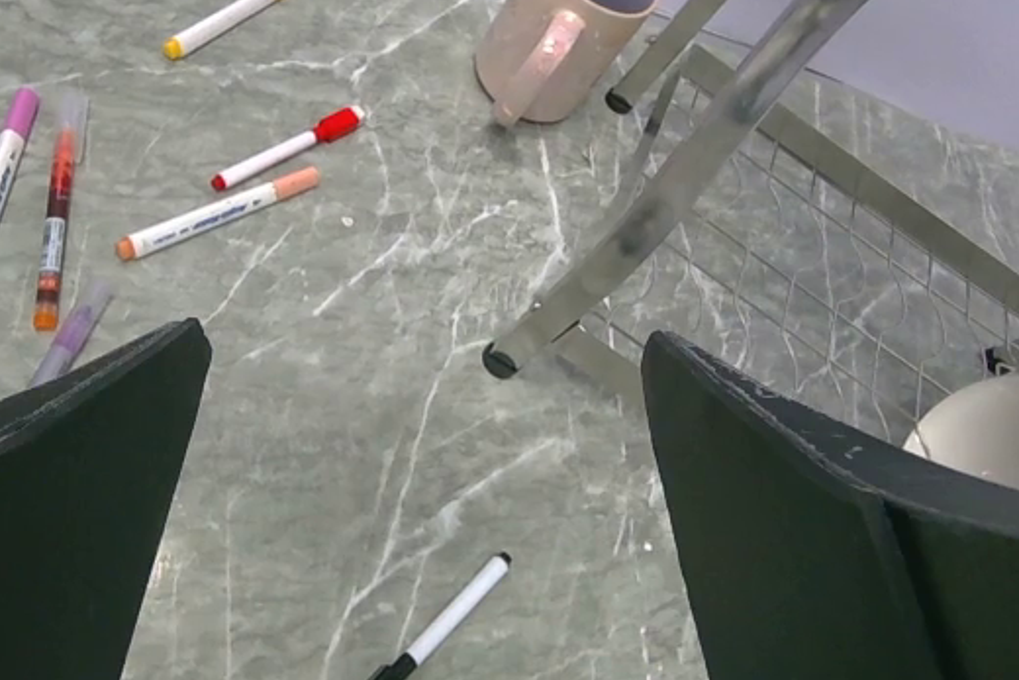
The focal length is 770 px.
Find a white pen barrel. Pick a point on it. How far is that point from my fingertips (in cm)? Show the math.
Where the fingertips would meet: pixel (421, 345), depth ~ 14.9 cm
White pen barrel: pixel (490, 573), depth ~ 38.7 cm
Ahead = object depth - fingertip depth = 38.7 - 14.9 = 23.8 cm
Right of the fingertips ~ 2.6 cm
Down from the fingertips ~ 14.4 cm
Straight-line distance = sqrt(ahead**2 + right**2 + down**2) = sqrt(23.8**2 + 2.6**2 + 14.4**2) = 27.9 cm
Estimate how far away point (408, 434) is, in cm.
41.3
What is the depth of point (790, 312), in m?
0.57
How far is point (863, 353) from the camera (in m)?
0.58
